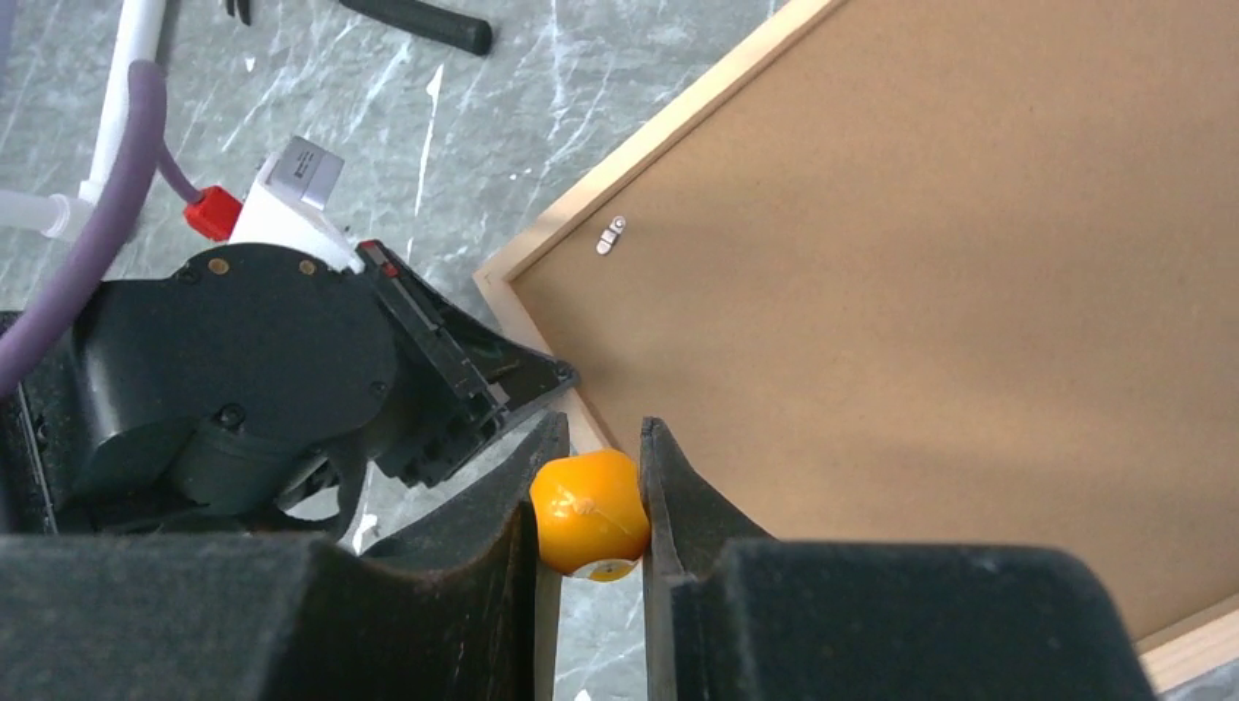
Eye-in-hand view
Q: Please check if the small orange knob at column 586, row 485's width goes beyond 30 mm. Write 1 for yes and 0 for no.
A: 0
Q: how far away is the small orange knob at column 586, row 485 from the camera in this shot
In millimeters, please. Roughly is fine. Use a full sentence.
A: The depth of the small orange knob at column 586, row 485 is 93 mm.
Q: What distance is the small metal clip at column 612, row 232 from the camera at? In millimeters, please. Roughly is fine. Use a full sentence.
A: The distance between the lens and the small metal clip at column 612, row 232 is 350 mm.
